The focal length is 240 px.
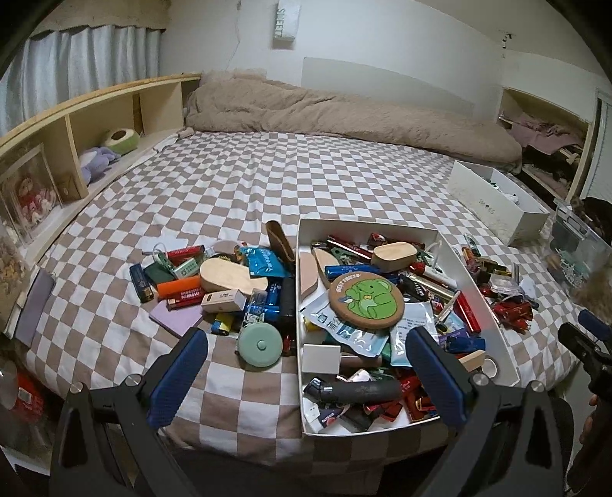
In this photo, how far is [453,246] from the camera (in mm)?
445

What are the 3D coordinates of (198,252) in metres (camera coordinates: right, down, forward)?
(-0.158, 0.005, 0.323)

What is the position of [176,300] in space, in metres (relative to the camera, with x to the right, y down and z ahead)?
(-0.165, 0.064, 0.265)

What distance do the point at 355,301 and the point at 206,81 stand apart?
4.345ft

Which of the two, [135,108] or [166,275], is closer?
[166,275]

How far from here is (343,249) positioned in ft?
1.228

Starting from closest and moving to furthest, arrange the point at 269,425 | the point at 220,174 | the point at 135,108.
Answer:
the point at 269,425 < the point at 220,174 < the point at 135,108

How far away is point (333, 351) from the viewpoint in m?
0.226

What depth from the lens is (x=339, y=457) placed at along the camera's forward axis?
17.1cm

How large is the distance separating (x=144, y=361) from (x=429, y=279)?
0.411 metres

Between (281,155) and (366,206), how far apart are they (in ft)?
1.256

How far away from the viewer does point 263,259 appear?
0.322m

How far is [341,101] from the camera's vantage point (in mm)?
1023

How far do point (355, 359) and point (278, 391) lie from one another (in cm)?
8.7

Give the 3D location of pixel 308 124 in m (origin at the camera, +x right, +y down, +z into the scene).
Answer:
(0.011, -0.576, 0.990)

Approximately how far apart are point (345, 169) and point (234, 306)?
0.578 meters

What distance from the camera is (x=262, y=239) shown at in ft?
1.368

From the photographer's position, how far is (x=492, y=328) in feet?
0.782

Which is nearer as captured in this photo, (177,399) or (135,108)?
(177,399)

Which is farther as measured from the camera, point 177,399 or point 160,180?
point 160,180

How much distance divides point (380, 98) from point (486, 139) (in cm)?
67.1

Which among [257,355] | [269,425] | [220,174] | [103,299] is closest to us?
[269,425]

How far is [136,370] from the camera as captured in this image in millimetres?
189
